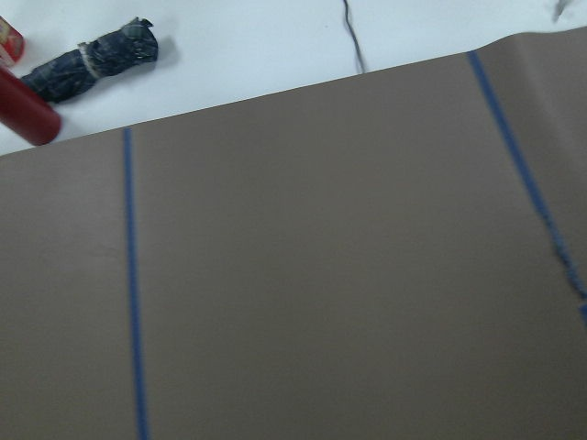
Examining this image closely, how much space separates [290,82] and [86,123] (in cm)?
29.4

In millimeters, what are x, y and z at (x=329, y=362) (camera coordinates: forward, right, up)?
(371, 31, -122)

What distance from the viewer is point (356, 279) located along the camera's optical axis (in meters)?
0.394

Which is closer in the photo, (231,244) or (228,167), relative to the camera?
(231,244)

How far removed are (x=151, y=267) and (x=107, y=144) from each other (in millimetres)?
164

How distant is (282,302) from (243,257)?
0.195ft

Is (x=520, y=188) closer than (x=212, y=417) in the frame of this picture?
No

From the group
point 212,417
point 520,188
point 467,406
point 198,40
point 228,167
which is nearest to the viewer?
point 467,406

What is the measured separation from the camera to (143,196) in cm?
45.9

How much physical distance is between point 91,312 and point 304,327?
214 millimetres

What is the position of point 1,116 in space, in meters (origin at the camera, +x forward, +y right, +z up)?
(0.548, -0.378, 0.137)

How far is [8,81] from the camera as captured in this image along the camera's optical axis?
1.774ft

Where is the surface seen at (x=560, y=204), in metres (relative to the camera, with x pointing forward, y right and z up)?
(0.388, 0.244, 0.016)

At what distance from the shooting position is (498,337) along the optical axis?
0.359 m

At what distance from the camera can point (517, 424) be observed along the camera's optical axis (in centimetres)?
33.4

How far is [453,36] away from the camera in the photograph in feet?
1.813

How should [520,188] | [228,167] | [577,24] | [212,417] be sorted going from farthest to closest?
[577,24], [228,167], [520,188], [212,417]

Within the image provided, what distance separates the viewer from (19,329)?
0.427m

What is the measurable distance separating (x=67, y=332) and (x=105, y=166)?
0.182 meters

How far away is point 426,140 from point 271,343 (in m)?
0.251

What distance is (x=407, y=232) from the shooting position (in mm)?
402

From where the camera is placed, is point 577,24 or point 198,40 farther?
point 198,40

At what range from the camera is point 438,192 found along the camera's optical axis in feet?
1.350
